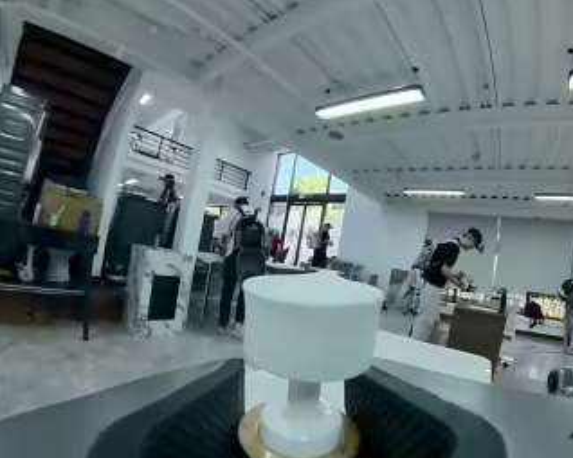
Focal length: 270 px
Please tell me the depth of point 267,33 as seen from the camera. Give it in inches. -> 78 in.
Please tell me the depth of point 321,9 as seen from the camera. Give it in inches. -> 63 in.
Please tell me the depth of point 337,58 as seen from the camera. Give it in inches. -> 92 in.
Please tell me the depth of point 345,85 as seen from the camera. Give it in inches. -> 108 in.
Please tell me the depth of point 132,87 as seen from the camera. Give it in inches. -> 105 in.
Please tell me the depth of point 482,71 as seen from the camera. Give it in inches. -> 76 in.
